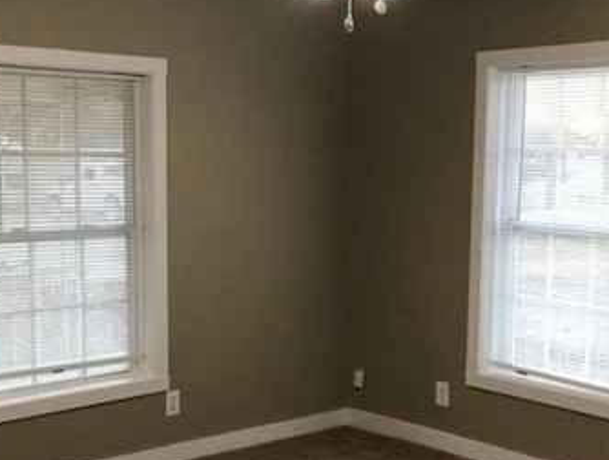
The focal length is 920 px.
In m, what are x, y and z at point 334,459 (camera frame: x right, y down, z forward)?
(0.14, 1.10, 4.40)

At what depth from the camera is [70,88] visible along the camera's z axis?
3.87 m

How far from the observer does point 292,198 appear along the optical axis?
15.3 feet

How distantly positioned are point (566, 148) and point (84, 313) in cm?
222

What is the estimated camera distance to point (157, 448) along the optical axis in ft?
13.8

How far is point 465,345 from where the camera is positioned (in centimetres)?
445

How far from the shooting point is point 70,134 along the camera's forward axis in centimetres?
390

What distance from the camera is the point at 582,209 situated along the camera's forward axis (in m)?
4.09

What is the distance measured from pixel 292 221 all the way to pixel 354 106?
690 mm

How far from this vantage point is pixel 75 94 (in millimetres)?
3893

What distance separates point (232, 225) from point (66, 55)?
1.15m

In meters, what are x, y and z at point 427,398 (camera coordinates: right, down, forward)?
(0.61, 0.84, 4.63)

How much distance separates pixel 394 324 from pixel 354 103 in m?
1.15

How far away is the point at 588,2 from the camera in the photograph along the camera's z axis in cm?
396

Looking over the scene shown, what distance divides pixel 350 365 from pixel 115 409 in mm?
1422

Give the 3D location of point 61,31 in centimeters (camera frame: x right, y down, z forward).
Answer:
(-100, -82, 376)

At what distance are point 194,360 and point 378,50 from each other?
1.80 metres

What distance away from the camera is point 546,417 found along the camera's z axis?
4.19 m

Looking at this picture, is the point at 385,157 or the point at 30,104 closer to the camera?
the point at 30,104

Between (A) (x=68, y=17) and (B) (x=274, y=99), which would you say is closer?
(A) (x=68, y=17)
